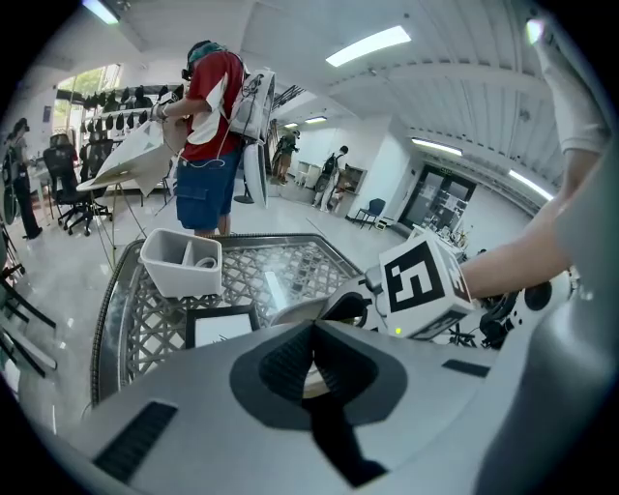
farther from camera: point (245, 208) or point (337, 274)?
point (245, 208)
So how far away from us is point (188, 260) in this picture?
roughly 20.7cm
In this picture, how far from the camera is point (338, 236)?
roughly 252.3cm
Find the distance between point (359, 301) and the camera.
roughly 18.6cm
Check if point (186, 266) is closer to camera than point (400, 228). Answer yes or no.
yes
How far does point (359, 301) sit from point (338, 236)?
roughly 240.1cm
